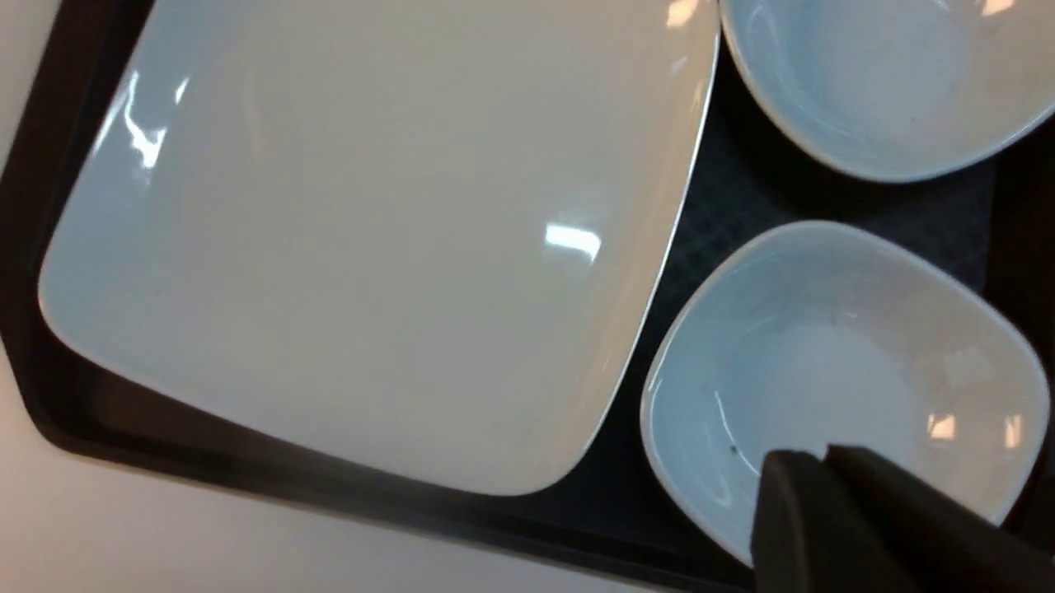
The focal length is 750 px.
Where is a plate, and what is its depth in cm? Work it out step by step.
Position in the image: (379, 230)
Edges: (109, 107), (661, 268)
Span in the image = √((661 - 109)² + (268 - 107)²) = 575 px
Physical span ≈ 24.9 cm
Depth = focal length × physical span / span in the image = 750 × 24.9 / 575 = 32.5 cm
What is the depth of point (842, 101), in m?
0.314
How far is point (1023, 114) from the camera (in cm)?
28.3
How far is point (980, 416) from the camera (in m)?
0.277
